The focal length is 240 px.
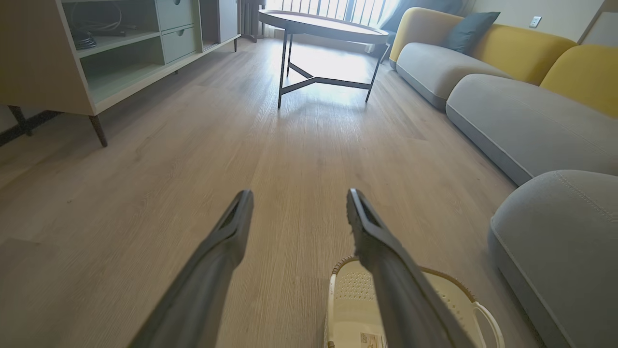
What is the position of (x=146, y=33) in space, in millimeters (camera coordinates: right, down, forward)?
(-773, -641, 1115)

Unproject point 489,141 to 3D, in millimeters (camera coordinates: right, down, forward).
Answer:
(961, -128, 1213)

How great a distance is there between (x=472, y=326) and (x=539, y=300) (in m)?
0.238

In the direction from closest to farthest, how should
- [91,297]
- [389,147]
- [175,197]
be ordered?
1. [91,297]
2. [175,197]
3. [389,147]

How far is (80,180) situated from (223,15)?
157.7 centimetres

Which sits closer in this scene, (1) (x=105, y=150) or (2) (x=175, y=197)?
(2) (x=175, y=197)

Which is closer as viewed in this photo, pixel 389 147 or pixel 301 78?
pixel 389 147

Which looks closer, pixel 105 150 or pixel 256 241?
pixel 256 241

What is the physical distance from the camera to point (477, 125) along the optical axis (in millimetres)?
1320

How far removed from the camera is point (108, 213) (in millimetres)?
697

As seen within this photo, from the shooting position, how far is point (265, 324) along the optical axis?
1.686ft

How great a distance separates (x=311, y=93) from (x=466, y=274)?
1422 millimetres

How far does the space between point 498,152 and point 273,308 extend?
4.154 feet

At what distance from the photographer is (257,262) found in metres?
0.632

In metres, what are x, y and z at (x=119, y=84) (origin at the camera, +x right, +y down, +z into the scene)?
(-0.810, -0.353, 1.001)

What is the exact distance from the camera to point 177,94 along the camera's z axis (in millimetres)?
1424

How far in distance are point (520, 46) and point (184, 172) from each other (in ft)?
7.929

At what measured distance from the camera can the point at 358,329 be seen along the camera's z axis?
514mm

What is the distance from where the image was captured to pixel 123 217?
695mm

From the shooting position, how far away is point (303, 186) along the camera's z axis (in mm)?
904

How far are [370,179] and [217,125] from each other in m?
0.787

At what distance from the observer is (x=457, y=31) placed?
2.305 metres

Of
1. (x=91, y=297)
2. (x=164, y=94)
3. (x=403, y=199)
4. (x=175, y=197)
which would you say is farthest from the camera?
(x=164, y=94)
